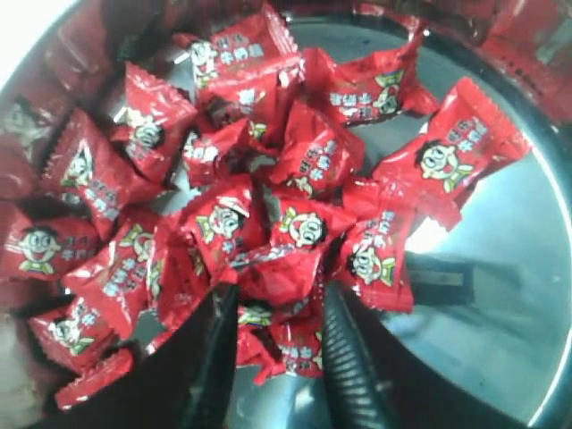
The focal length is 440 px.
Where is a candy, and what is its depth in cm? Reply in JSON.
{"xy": [42, 249], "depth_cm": 14.8}
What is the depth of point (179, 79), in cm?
15.5
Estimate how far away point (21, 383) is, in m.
0.153
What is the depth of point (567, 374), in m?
0.149
